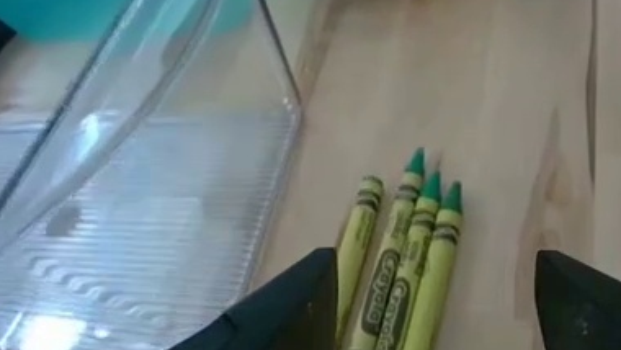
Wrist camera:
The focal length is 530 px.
[INFO] the surface at column 525, row 208 distance to camera (inches): 6.8
[INFO] the surface at column 216, row 239 range from camera (inches): 8.4
[INFO] the surface at column 203, row 255 depth estimate (inches): 8.3
[INFO] depth reading for the surface at column 513, row 236 (inches): 6.6
